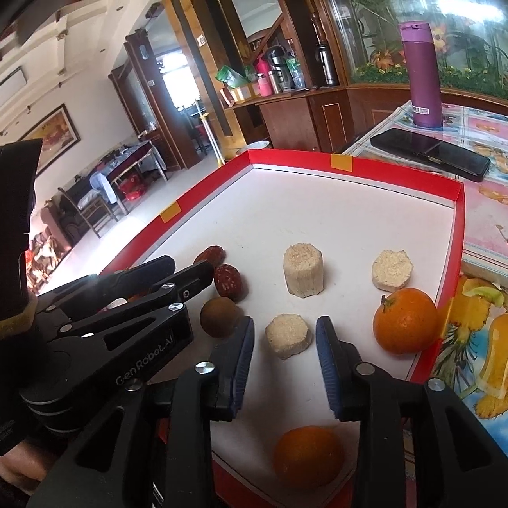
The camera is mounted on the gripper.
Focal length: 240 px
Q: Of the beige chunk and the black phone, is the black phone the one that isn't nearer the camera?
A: yes
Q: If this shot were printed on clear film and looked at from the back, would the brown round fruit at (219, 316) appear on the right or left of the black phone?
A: right
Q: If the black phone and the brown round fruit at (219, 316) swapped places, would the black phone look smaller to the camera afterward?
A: no
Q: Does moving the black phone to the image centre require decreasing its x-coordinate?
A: yes
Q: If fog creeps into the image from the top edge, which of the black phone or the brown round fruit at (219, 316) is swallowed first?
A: the black phone
